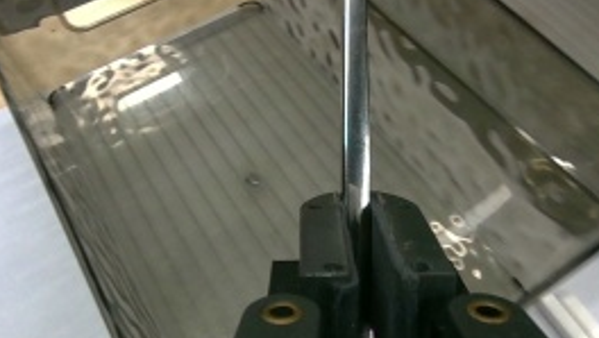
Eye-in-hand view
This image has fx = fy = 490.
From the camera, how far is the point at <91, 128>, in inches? Maybe 11.4 inches.
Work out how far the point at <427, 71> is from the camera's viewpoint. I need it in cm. 20.7 centimeters.
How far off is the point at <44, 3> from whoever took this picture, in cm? Roughly 27.1 centimeters.
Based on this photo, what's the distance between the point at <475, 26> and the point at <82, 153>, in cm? About 21.7 centimeters, straight-line.
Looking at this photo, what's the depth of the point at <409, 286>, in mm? Maybe 73 millimeters.
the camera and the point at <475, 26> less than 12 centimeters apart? nope
